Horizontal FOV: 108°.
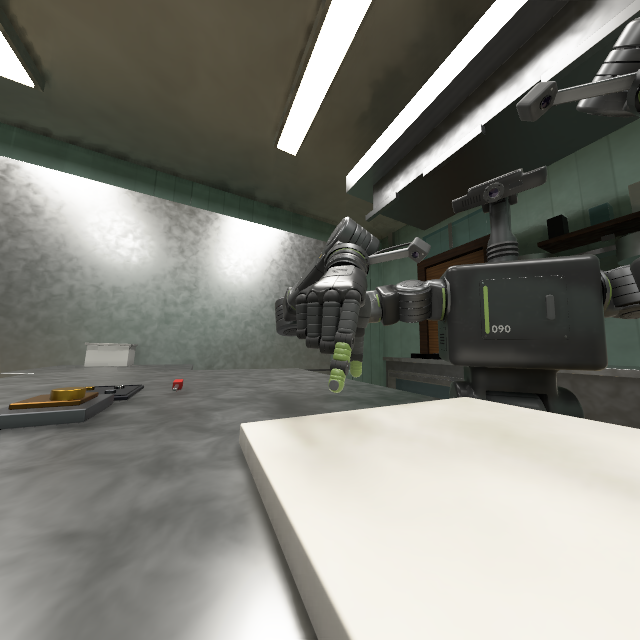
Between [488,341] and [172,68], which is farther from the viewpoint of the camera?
[172,68]

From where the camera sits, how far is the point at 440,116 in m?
1.424

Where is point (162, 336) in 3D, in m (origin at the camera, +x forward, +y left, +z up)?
(1.855, 1.269, -0.133)

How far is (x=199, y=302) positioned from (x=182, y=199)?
188.6cm

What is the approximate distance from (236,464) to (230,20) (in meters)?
2.601

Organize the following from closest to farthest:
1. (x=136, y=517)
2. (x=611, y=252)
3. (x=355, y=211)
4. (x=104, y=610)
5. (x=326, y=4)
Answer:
1. (x=104, y=610)
2. (x=136, y=517)
3. (x=326, y=4)
4. (x=611, y=252)
5. (x=355, y=211)

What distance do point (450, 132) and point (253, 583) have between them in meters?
1.968

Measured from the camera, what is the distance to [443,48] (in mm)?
1678

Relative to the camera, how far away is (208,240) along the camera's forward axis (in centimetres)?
209.0

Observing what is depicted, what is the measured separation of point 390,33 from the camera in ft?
5.266

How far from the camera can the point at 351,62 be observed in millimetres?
1771

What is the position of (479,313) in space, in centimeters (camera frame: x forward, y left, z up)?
(53.1, -36.8, 1.5)

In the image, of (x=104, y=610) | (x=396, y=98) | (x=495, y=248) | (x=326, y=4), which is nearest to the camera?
(x=104, y=610)

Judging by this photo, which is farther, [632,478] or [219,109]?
[219,109]

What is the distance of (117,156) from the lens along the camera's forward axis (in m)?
2.699

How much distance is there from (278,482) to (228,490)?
5.6 cm

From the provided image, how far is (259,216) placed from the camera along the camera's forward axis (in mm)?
3456

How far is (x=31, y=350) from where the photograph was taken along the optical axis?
1.518 metres

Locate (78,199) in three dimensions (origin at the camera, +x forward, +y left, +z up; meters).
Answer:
(1.707, 1.791, 0.894)

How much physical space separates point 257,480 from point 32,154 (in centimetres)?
412.4

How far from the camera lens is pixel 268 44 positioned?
1.677m

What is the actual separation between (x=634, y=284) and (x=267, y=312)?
2.140 m

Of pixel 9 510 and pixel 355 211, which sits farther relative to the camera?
pixel 355 211
